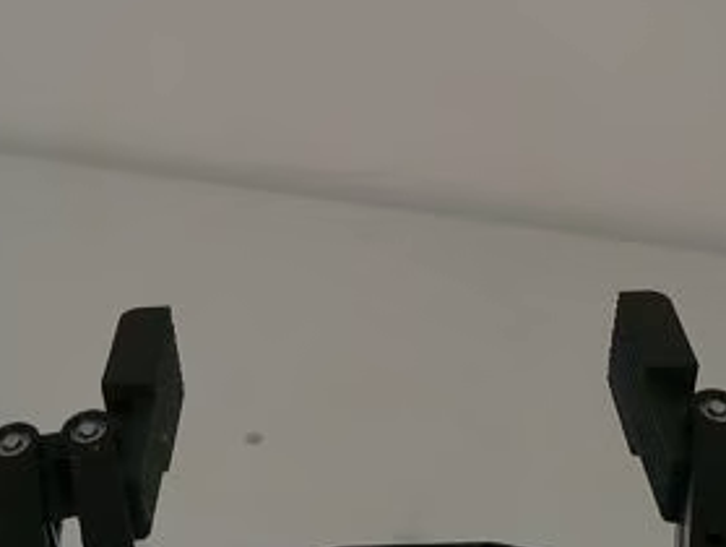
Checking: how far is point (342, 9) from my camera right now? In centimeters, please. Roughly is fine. 53cm
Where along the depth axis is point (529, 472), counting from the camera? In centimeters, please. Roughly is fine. 43cm
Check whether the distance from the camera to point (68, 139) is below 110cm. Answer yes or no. yes
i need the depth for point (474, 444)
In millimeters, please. 438mm
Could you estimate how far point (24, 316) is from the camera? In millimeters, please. 491mm
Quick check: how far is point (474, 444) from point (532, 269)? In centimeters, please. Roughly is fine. 14cm
